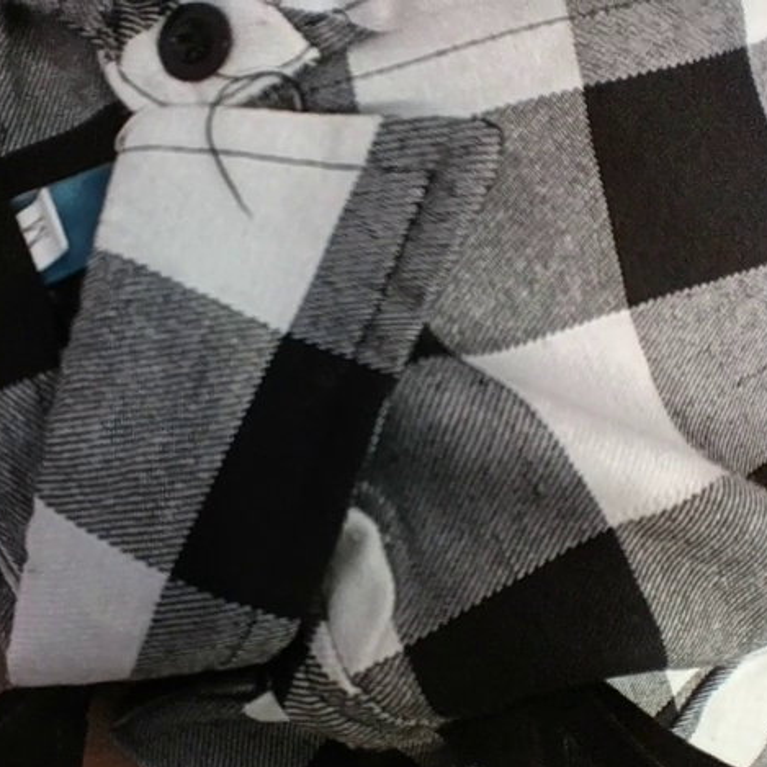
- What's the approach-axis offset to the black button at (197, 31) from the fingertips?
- 16 millimeters
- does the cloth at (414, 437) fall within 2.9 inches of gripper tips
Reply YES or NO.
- YES
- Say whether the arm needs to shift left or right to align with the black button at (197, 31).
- Left
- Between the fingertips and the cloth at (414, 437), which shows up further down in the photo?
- The fingertips
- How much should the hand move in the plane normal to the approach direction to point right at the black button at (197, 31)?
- Left: 16 millimeters, then up: 108 millimeters
